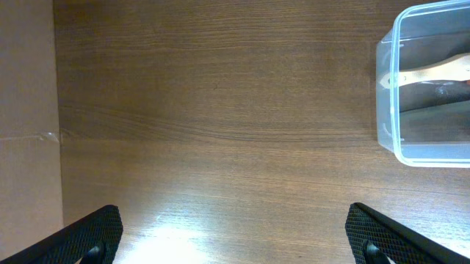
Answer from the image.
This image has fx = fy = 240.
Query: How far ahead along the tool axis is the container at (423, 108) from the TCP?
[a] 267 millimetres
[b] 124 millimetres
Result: [a] 267 millimetres
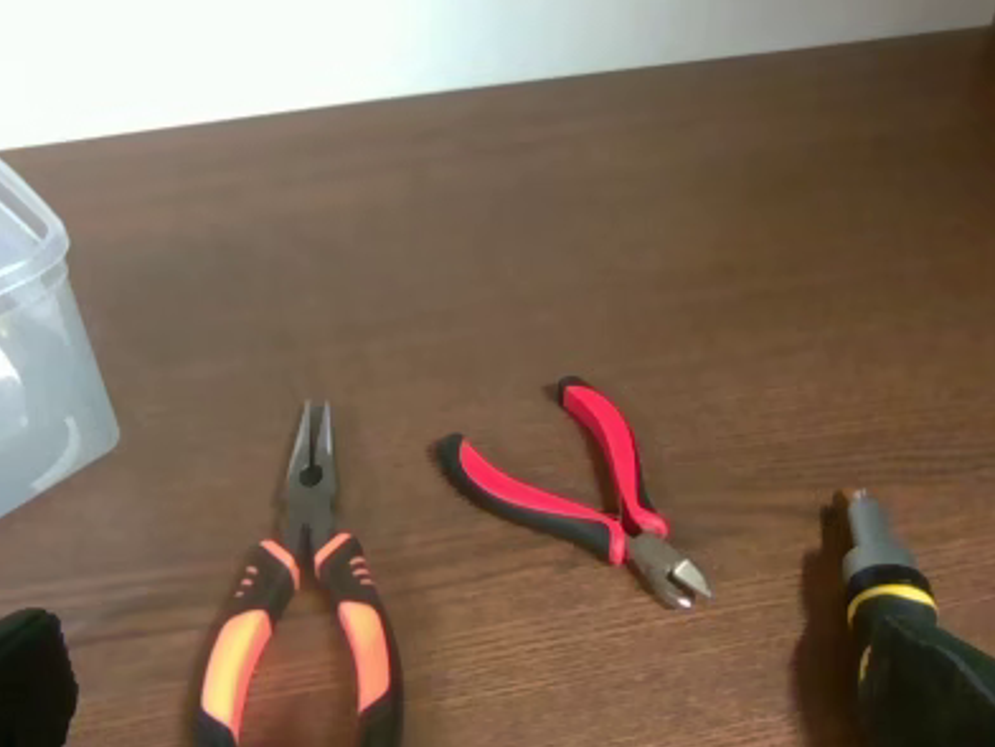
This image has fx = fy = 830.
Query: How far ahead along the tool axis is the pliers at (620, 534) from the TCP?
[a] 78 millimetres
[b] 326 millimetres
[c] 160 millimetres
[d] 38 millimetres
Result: [c] 160 millimetres
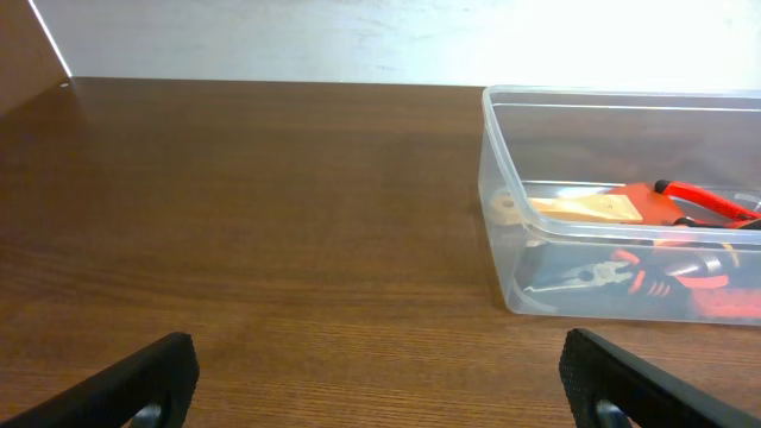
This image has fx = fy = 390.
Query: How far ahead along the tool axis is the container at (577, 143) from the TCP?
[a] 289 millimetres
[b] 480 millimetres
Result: [a] 289 millimetres
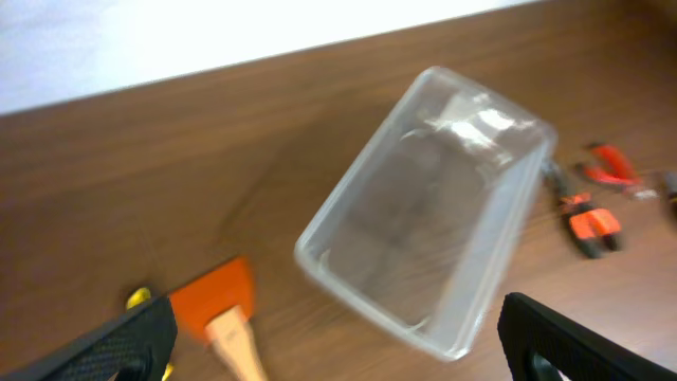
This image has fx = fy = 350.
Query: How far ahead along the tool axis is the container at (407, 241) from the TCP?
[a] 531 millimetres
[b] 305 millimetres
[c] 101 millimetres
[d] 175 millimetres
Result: [b] 305 millimetres
